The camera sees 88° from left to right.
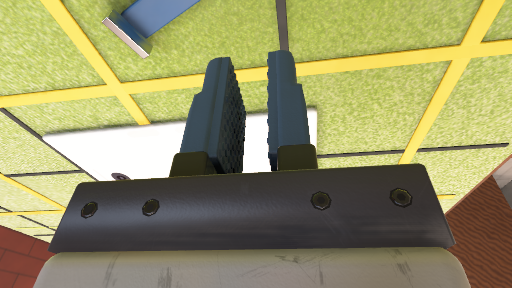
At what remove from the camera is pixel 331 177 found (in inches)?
2.59

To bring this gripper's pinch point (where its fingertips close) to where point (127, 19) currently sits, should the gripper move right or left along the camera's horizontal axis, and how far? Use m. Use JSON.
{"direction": "left", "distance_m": 0.105}

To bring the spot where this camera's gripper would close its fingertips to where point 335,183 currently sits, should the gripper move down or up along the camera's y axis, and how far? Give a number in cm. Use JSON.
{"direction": "down", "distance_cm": 3.8}

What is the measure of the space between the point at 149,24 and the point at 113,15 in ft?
0.09

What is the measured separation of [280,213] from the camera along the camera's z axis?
0.06m

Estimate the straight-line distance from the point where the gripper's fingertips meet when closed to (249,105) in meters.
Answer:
0.17

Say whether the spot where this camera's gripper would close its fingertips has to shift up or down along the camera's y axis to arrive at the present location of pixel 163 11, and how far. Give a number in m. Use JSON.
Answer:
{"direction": "up", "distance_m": 0.077}

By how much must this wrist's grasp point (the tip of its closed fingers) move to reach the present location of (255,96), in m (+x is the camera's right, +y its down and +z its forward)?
(0.000, -0.024, 0.162)

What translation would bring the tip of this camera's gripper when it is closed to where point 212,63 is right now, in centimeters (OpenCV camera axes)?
(-1.8, -0.6, -1.6)

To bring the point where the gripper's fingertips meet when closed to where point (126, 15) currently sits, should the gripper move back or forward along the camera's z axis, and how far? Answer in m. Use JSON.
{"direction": "forward", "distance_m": 0.085}

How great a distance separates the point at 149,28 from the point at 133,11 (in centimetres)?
1.6

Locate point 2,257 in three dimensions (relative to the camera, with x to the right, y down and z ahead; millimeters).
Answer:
(-1056, 473, 1103)

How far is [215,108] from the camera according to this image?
97mm

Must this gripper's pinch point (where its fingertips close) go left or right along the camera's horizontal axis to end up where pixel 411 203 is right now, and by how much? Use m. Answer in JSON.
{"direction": "right", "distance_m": 0.035}

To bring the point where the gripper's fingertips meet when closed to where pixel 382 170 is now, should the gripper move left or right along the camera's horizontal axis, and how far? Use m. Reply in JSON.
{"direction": "right", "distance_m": 0.031}

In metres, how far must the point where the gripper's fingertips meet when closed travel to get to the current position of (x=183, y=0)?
0.12

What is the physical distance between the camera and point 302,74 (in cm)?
26.1

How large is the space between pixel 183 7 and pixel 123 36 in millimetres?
53

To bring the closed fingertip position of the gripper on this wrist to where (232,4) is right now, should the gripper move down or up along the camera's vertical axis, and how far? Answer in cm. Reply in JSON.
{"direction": "up", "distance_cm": 8.3}

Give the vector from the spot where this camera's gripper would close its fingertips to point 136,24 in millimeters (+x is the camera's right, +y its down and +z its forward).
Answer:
(-99, -71, 91)
